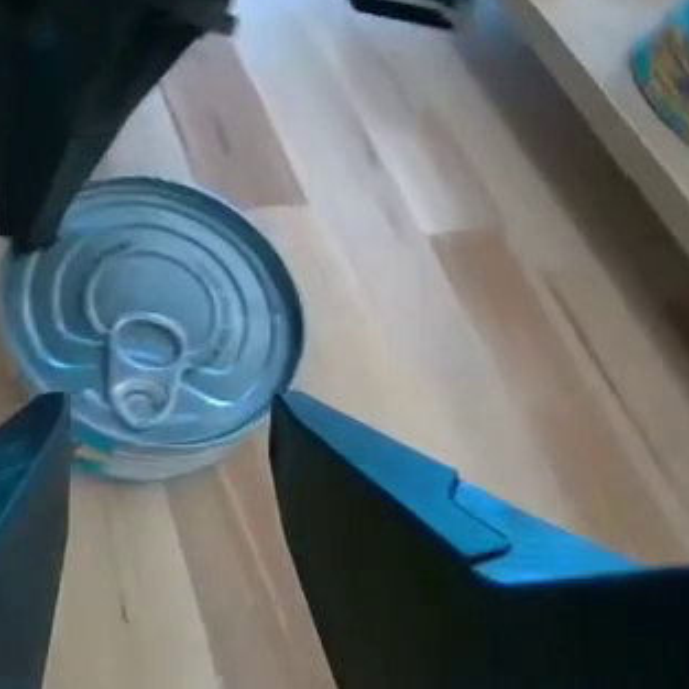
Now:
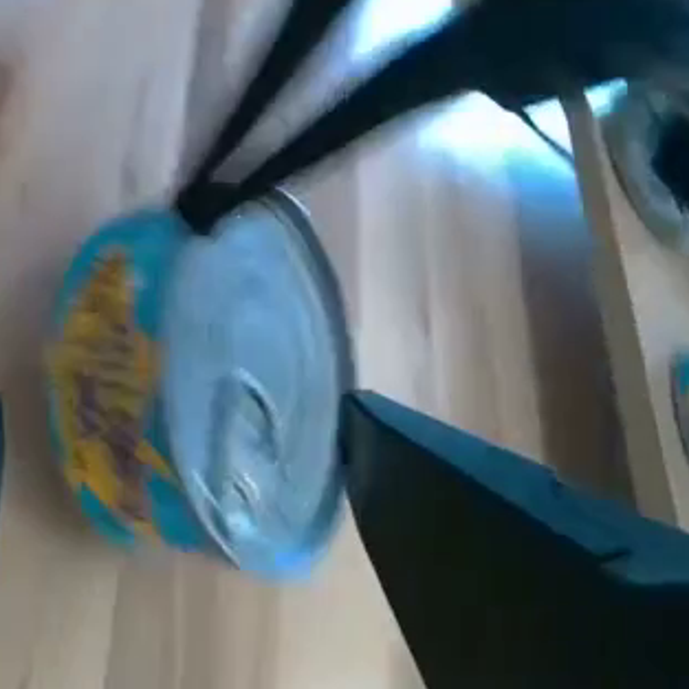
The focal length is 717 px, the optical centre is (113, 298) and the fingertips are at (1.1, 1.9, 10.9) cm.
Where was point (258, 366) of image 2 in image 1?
[146, 301]
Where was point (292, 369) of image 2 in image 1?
[201, 281]
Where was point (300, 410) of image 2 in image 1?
[223, 303]
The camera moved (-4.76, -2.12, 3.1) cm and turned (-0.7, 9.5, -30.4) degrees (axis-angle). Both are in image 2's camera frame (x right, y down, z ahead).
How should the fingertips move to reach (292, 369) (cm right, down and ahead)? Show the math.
Match in image 1: (201, 281)
Lens distortion: small
Without the rotation = (201, 281) rotated by (0.7, -9.5, 30.4) degrees = (86, 289)
Disparity in x = 86 - 292 = -206 px
Pixels from centre = 86 - 113 = -27 px
Depth = (focal length · move right - pixels from centre · move ahead) / disparity = (717 · (-4.76) - (-27) · 3.1) / (-206) = (-3412.92 - (-83.7)) / (-206) = -3329.22 / (-206) = 16.2 cm
Right of the camera = (x - centre x) · depth / focal length = (292 - 113) · 16.2 / 717 = 4.0 cm
Down from the camera = (y - centre y) · depth / focal length = (369 - 298) · 16.2 / 717 = 1.6 cm
Offset = (right, down, depth) - fingertips = (4.0, 1.6, 16.2) - (1.1, 1.9, 10.9) = (2.9, -0.3, 5.3) cm
Between the fingers? no
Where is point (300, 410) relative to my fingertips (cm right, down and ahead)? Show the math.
Match in image 1: (223, 303)
Lens distortion: small
Without the rotation = (223, 303) rotated by (0.7, -9.5, 30.4) degrees = (94, 318)
Disparity in x = 94 - 300 = -206 px
Pixels from centre = 94 - 113 = -19 px
Depth = (focal length · move right - pixels from centre · move ahead) / disparity = (717 · (-4.76) - (-19) · 3.1) / (-206) = (-3412.92 - (-58.9)) / (-206) = -3354.02 / (-206) = 16.3 cm
Right of the camera = (x - centre x) · depth / focal length = (300 - 113) · 16.3 / 717 = 4.3 cm
Down from the camera = (y - centre y) · depth / focal length = (410 - 298) · 16.3 / 717 = 2.5 cm
Offset = (right, down, depth) - fingertips = (4.3, 2.5, 16.3) - (1.1, 1.9, 10.9) = (3.2, 0.6, 5.4) cm
Between the fingers? no
